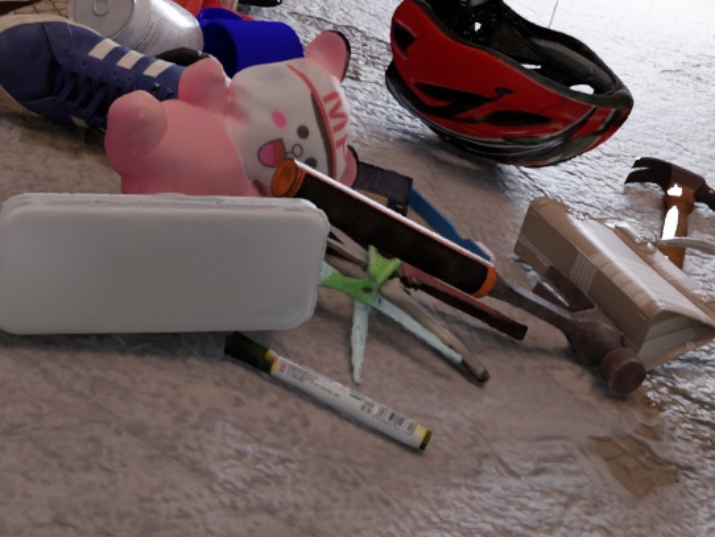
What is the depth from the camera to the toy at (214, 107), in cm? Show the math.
Edge pixels: (103, 144), (348, 108)
True span parallel to the image plane ~ 18.9 cm
Span in pixels = sqrt((348 - 103)**2 + (144 - 108)**2) = 248 px
Focal length ~ 1210 px
Distance from the camera = focal length * true span / span in pixels = 1210 * 18.9 / 248 = 92.2 cm
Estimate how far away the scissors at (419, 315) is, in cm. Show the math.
Edge pixels: (330, 231), (526, 330)
True span parallel to the image plane ~ 16.6 cm
Span in pixels = sqrt((526 - 330)**2 + (330 - 231)**2) = 220 px
Distance from the camera = focal length * true span / span in pixels = 1210 * 16.6 / 220 = 91.3 cm
